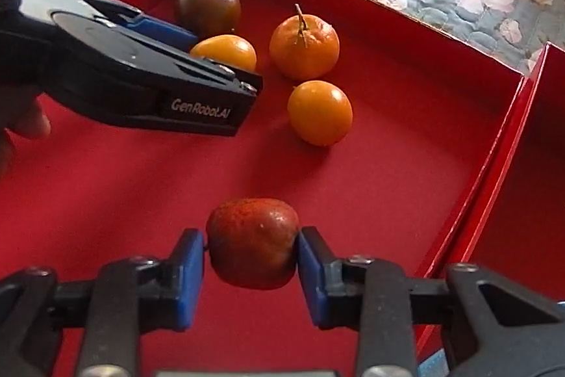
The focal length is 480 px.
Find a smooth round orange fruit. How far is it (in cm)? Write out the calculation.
Position in the image: (317, 107)
Edges: (292, 92), (347, 133)
Span in pixels = √((347 − 292)² + (133 − 92)²) = 69 px
Real span ≈ 3.5 cm
Depth = focal length × real span ÷ span in pixels = 480 × 3.5 ÷ 69 = 24.3 cm
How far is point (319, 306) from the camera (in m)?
0.098
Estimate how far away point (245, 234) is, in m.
0.135
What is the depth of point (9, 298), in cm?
7.7
